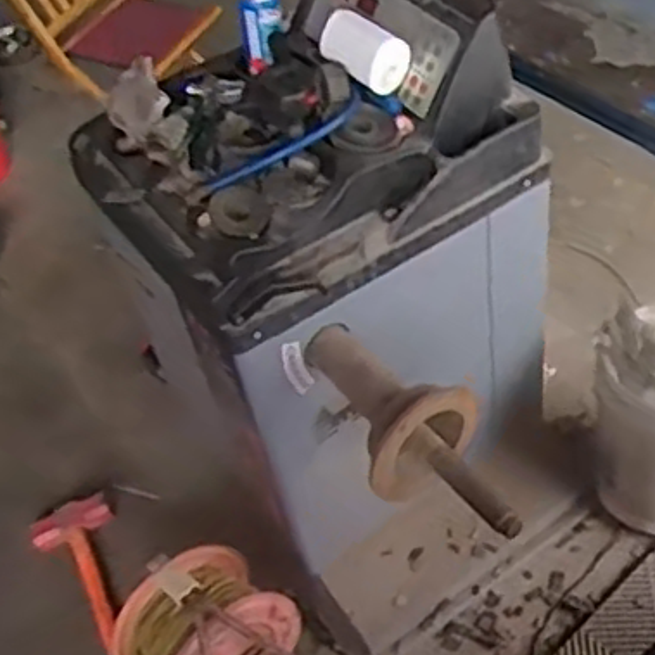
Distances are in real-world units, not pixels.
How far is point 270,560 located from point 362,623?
0.20 m

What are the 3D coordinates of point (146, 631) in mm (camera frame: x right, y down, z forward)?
(-289, 492, 1627)

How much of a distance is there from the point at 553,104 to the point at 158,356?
1203 mm

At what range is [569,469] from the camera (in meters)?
1.91

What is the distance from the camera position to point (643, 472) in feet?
5.39

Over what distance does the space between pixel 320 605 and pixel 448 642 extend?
0.24 m

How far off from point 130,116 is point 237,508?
32.90 inches

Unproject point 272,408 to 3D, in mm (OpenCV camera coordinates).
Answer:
(-77, 117, 1430)

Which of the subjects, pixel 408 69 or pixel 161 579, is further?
pixel 161 579

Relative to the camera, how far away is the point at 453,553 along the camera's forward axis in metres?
1.77

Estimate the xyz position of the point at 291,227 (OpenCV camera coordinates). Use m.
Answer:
(-0.047, -0.136, 1.337)

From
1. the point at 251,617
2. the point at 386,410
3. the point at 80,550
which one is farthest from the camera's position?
the point at 80,550

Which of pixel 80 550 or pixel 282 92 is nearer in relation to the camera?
pixel 282 92

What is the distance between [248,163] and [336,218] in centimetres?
14.1

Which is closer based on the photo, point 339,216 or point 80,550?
point 339,216

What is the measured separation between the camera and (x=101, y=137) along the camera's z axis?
149.4cm

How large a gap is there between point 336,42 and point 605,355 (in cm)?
70.6

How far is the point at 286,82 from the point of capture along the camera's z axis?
1395mm

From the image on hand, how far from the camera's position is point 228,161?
4.613 ft

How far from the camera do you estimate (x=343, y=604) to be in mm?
1755

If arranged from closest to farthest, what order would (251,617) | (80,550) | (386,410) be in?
(386,410) → (251,617) → (80,550)

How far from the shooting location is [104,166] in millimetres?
1525

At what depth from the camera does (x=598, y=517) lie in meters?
1.84
